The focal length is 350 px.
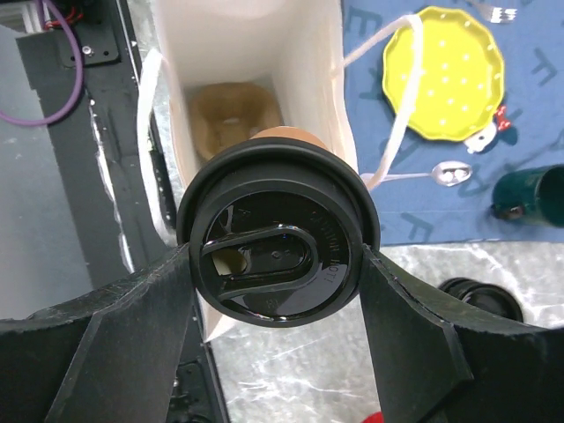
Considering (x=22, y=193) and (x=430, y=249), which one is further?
(x=430, y=249)

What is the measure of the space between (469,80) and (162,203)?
485mm

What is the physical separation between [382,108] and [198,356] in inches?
17.18

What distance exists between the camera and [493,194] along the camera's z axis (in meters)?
0.53

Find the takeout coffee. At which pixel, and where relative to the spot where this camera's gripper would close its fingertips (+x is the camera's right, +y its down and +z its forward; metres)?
(278, 233), offset (0.001, -0.010, -0.017)

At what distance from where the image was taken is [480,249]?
0.54 metres

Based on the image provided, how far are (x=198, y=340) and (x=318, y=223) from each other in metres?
0.40

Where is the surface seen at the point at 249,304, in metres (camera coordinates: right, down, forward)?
(-0.017, 0.041, 0.148)

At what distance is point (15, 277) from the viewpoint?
0.43 m

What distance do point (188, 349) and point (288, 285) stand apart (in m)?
0.39

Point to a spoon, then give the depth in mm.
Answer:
[445,173], 513 mm

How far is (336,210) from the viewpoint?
0.420ft

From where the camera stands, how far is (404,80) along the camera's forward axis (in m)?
0.51

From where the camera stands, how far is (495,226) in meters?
0.54

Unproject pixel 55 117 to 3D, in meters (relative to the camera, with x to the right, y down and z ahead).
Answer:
(-0.293, -0.115, 0.430)

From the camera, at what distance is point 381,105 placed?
0.51 meters

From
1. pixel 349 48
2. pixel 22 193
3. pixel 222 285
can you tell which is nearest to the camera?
pixel 222 285

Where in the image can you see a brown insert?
(233, 115)

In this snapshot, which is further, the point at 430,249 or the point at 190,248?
the point at 430,249

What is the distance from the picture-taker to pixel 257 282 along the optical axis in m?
0.14
